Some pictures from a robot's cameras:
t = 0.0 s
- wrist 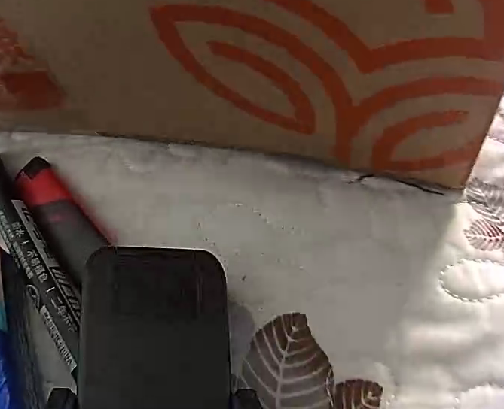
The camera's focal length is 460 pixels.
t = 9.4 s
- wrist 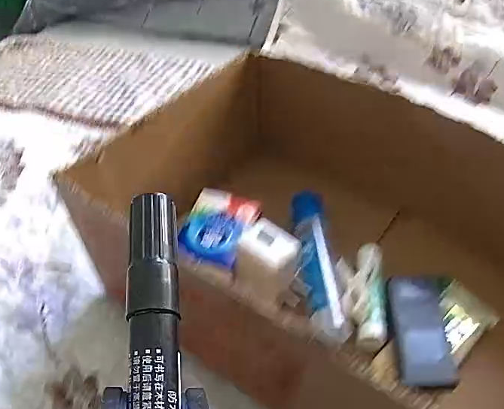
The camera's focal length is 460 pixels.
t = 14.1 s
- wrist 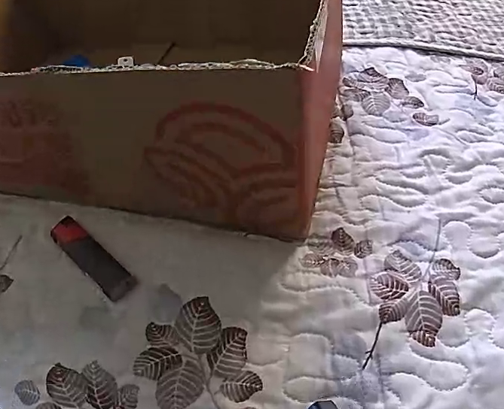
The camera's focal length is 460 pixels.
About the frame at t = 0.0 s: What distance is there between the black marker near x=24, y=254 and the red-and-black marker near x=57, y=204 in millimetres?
25 millimeters

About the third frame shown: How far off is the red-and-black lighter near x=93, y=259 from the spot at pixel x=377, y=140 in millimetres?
235 millimeters

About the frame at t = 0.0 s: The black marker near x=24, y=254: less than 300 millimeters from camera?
yes

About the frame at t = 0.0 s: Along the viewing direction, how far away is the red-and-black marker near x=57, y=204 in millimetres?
162 millimeters

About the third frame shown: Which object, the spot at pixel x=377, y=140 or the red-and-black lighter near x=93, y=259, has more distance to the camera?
the spot at pixel x=377, y=140

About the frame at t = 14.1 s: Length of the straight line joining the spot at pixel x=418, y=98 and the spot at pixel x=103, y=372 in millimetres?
344 millimeters

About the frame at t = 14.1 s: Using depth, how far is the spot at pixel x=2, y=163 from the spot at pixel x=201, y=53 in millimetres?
222 millimeters

